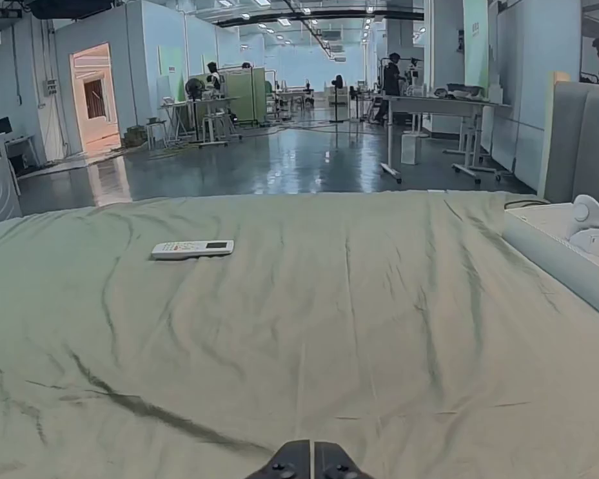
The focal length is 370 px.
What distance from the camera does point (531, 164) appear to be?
9.304 ft

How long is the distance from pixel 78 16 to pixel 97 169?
3701 millimetres

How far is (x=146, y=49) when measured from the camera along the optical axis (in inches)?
238.01

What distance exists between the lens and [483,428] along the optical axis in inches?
11.17

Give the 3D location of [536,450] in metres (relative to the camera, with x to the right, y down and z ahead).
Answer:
(0.218, 0.185, 0.250)

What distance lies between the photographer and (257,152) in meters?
4.84

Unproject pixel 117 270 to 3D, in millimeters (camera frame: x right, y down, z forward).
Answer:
(-343, 50, 636)

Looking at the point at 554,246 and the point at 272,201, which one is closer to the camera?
the point at 554,246

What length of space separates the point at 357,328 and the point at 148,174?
4.40 m

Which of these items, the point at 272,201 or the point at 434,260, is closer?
the point at 434,260

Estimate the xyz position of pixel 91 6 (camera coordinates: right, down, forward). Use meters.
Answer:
(-3.981, -4.690, 5.572)

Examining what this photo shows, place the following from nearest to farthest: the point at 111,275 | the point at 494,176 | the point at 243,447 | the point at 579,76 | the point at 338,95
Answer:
the point at 243,447 < the point at 111,275 < the point at 579,76 < the point at 494,176 < the point at 338,95

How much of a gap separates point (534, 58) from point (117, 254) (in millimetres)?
3497

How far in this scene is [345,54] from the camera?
634.9cm

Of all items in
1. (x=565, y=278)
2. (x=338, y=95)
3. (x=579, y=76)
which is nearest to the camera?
(x=565, y=278)

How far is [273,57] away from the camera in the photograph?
6.54 meters

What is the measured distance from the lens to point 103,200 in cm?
348.1

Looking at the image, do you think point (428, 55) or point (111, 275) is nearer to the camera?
point (111, 275)

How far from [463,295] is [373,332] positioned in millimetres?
163

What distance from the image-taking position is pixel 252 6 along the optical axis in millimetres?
6490

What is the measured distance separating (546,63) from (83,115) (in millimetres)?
7753

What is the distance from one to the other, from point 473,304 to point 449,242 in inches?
8.59

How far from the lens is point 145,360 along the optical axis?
0.40 meters
